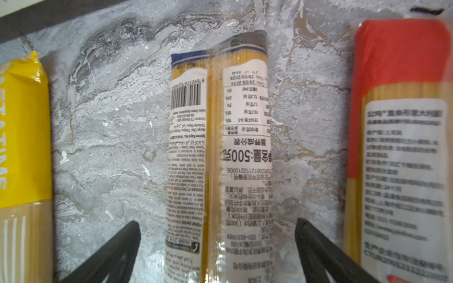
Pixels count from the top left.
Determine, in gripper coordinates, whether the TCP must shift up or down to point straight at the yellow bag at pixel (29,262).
Down.

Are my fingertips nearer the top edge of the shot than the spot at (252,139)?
No.

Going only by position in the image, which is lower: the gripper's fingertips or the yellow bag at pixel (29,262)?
The yellow bag at pixel (29,262).

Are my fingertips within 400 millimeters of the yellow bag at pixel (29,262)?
Yes.

